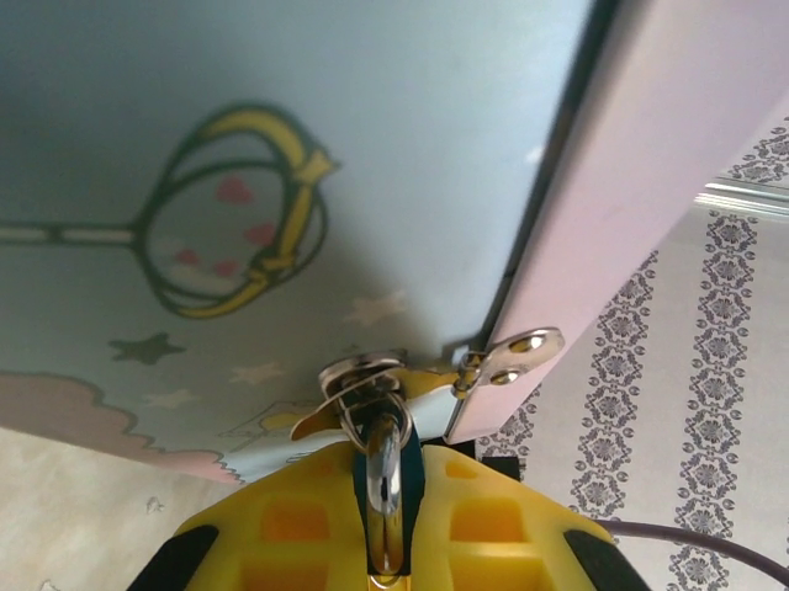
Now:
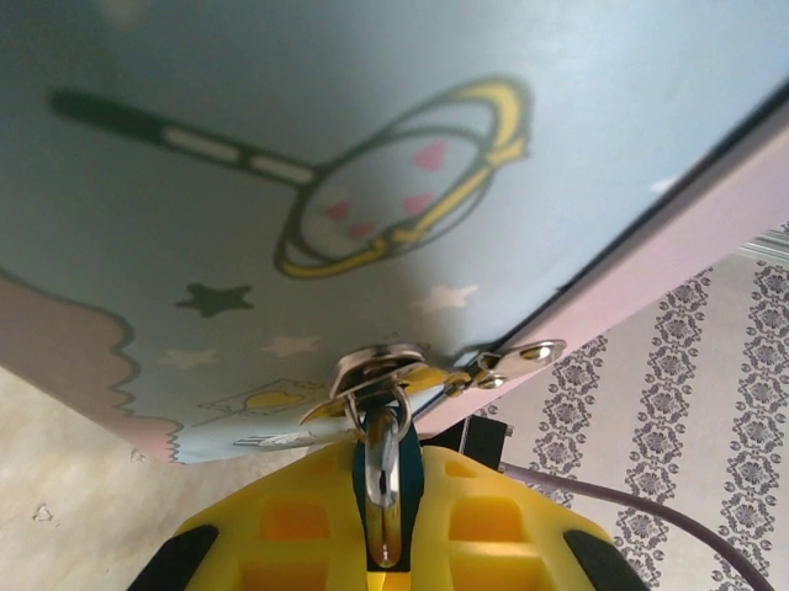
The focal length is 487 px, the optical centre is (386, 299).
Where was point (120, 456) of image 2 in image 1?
[135, 509]
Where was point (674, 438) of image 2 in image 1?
[730, 426]
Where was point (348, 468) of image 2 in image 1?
on the gripper
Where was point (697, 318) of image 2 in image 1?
[743, 295]
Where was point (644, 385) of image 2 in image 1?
[691, 371]
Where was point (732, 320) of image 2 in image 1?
[782, 295]
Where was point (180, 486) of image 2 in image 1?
hidden
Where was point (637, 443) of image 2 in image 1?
[690, 434]
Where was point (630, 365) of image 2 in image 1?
[674, 350]
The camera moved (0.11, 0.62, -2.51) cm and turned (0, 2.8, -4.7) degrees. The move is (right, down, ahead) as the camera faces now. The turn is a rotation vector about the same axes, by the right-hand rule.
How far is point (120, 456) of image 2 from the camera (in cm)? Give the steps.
Match in image 1: (135, 509)
Lens distortion: small
With the camera's turn undone = (135, 509) rotated by (0, -2.8, 4.7) degrees = (87, 492)
Disparity in y = 492 - 456 = 36 px
Pixels from centre = 492 - 299 = 193 px
Depth = (focal length * move down - pixels from centre * move ahead) / disparity = (487 * 0.62 - 193 * (-2.51)) / 36 = (301.94 - (-484.43)) / 36 = 786.37 / 36 = 21.8 cm
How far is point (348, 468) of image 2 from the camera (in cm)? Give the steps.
Match in image 1: it moves with the camera, so can't triangulate
Estimated depth ~ 8.0 cm
